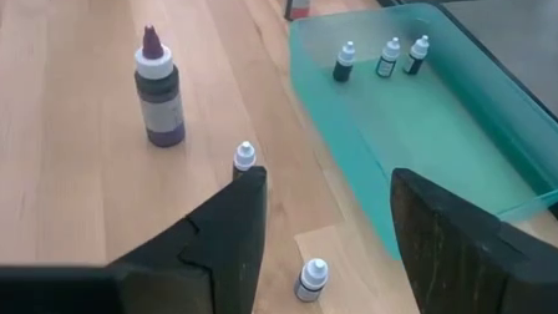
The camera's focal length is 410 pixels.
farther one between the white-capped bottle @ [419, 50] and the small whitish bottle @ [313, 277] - The white-capped bottle
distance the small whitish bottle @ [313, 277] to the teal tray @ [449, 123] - 24.6 cm
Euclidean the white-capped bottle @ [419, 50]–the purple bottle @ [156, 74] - 29.2 cm
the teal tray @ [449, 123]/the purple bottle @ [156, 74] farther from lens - The teal tray
